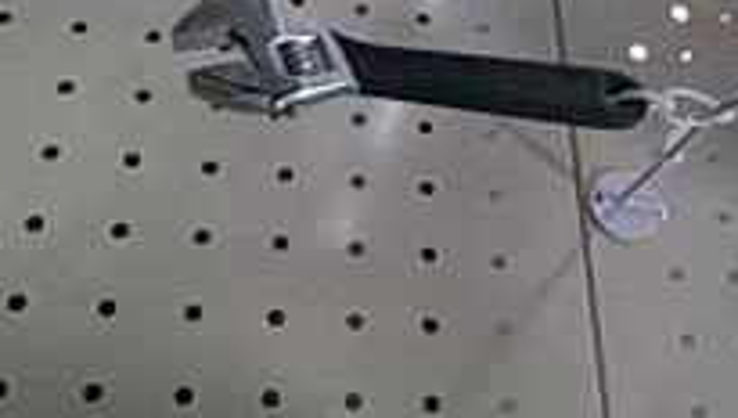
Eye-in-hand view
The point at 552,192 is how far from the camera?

Roughly 330 millimeters.

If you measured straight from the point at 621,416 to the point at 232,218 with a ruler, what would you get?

Roughly 166 millimeters.

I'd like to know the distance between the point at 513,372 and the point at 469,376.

Roughly 17 millimeters.

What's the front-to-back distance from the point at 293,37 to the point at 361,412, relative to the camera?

Roughly 50 millimeters.

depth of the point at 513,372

Roughly 295 millimeters.

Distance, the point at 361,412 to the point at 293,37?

Roughly 133 millimeters.

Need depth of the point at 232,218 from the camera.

Roughly 298 millimeters.

